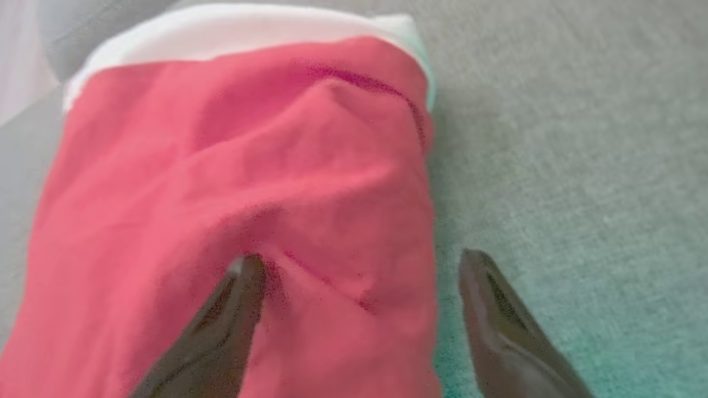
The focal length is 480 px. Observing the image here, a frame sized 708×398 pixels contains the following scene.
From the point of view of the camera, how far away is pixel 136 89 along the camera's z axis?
0.517 ft

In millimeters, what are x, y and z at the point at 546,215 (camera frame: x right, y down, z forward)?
(51, 4, 128)

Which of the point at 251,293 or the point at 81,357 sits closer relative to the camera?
the point at 251,293

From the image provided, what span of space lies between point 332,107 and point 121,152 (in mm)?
76

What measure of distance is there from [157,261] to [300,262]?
3.3cm

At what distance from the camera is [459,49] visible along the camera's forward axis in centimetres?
16.4

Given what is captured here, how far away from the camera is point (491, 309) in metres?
0.086

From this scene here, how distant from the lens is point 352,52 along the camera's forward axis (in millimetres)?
128

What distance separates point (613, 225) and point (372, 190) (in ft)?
0.204

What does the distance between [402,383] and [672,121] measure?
0.317ft

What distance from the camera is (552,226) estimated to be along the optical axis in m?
0.126

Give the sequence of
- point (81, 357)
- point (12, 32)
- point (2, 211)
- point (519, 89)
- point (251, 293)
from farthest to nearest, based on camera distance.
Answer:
point (12, 32) > point (2, 211) > point (519, 89) > point (81, 357) > point (251, 293)

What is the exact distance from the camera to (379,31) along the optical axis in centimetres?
13.3

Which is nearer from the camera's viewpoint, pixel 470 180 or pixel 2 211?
pixel 470 180

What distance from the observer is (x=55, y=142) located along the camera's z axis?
264 millimetres

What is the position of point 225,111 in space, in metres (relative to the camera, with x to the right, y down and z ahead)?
(-0.036, -0.024, 0.136)

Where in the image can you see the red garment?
(237, 228)

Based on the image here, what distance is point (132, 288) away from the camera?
11.1cm
